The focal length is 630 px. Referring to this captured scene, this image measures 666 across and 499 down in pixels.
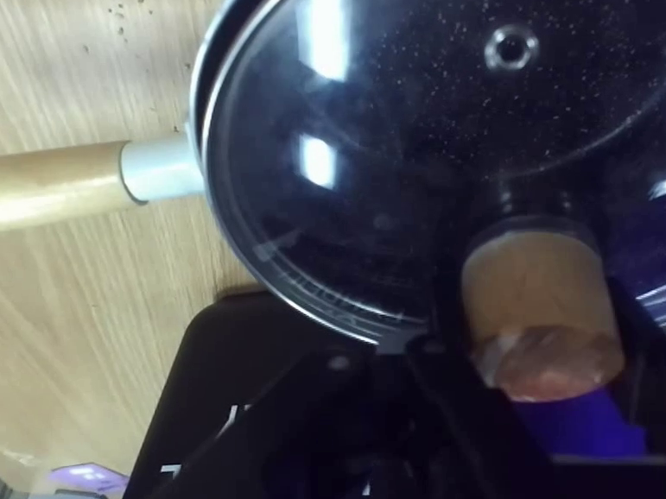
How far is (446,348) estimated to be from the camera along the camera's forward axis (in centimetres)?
12.4

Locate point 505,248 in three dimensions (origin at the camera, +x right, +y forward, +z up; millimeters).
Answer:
(42, 149, 0)

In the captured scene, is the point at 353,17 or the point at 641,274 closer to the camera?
the point at 353,17

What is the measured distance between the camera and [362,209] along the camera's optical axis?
0.17 m

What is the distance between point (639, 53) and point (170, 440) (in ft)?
0.89

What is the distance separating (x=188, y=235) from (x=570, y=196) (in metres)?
0.26

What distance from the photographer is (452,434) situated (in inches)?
3.69

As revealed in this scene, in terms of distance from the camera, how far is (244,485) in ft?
0.29

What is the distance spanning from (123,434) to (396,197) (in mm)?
599

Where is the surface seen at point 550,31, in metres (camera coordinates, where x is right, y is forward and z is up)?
(0.046, 0.129, 0.046)

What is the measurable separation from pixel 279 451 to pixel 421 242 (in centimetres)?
8.9

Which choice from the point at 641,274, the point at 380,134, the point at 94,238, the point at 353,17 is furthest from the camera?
the point at 94,238

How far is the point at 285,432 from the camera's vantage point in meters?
0.10

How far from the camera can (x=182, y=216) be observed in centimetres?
36.1

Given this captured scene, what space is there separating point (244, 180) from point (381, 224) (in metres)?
0.04

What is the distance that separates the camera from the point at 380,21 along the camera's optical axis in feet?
0.43

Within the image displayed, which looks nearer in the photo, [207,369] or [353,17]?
[353,17]

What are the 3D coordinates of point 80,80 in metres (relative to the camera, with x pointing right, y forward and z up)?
(-0.110, 0.297, 0.075)

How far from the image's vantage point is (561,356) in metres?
0.14

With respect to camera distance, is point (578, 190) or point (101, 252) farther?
point (101, 252)

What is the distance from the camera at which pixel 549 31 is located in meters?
0.13

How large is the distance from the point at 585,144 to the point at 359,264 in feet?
0.23

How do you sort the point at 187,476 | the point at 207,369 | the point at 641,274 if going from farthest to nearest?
the point at 207,369
the point at 641,274
the point at 187,476
